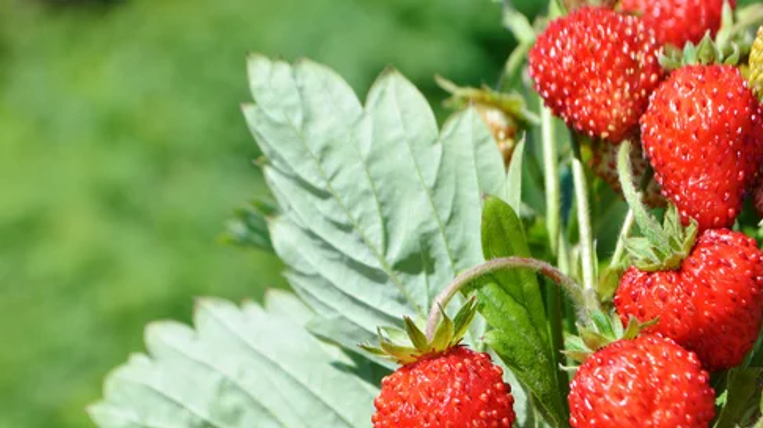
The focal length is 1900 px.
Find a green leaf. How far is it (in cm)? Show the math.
Location: (244, 403)
Opposite edges: (106, 391), (370, 413)
Apparent size = √((370 - 106)² + (413 - 391)²) = 265 px
True size ≈ 3.3 cm
Distance = focal length · true size / apparent size = 1900 · 3.3 / 265 = 23.7 cm
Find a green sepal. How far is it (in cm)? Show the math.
Location: (419, 340)
Opposite edges: (368, 353), (474, 318)
Apparent size = √((474 - 368)² + (353 - 318)²) = 112 px
True size ≈ 1.2 cm
Distance = focal length · true size / apparent size = 1900 · 1.2 / 112 = 20.4 cm
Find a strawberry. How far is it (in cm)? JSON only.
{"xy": [441, 413], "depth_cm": 19.3}
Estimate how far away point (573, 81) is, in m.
0.21
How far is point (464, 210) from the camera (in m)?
0.21
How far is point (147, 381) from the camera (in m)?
0.24
